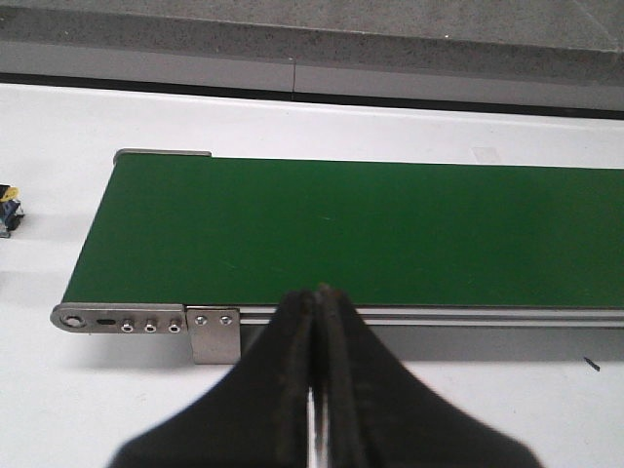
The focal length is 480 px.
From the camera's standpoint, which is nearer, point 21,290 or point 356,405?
point 356,405

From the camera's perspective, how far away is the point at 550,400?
0.350 metres

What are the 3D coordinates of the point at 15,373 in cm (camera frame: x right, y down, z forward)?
(-20.6, 11.2, 33.3)

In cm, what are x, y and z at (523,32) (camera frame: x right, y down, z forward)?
(24.6, -21.0, 56.4)

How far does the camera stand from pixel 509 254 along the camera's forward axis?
35.4cm

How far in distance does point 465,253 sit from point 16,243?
0.372 meters

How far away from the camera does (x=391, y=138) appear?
564 mm

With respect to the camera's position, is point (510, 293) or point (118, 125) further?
point (118, 125)

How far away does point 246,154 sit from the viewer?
1.719 feet

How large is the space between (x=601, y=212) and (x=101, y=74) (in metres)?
0.553

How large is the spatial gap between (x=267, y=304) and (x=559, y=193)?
26.9 centimetres

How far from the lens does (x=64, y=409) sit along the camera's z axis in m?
0.318

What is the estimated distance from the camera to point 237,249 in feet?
1.115

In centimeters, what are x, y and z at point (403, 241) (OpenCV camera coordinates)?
(6.7, 2.2, 35.7)

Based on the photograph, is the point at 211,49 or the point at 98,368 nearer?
the point at 98,368

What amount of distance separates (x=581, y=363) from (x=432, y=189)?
0.176m

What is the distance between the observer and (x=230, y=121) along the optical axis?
564 millimetres

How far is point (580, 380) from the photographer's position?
363 mm

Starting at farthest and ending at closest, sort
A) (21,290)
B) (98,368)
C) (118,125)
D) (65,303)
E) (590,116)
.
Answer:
1. (590,116)
2. (118,125)
3. (21,290)
4. (98,368)
5. (65,303)

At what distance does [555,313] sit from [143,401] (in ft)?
0.934

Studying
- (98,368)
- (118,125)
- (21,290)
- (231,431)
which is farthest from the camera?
(118,125)

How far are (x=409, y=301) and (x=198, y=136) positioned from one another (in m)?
0.325

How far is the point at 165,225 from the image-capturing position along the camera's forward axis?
0.351 m
